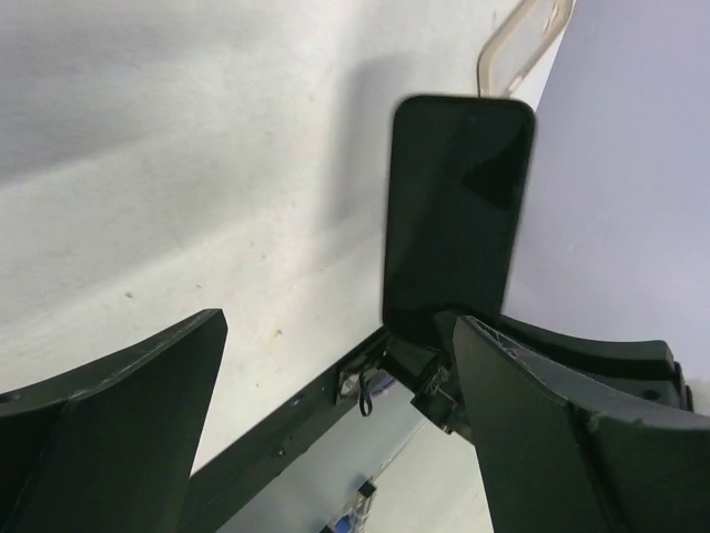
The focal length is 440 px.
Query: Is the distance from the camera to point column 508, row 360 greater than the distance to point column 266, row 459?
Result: no
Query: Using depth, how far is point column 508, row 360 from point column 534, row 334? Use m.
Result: approx 0.204m
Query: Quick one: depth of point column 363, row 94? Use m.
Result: Looks like 0.286m.
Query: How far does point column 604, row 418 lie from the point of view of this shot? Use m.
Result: That's 0.065m.
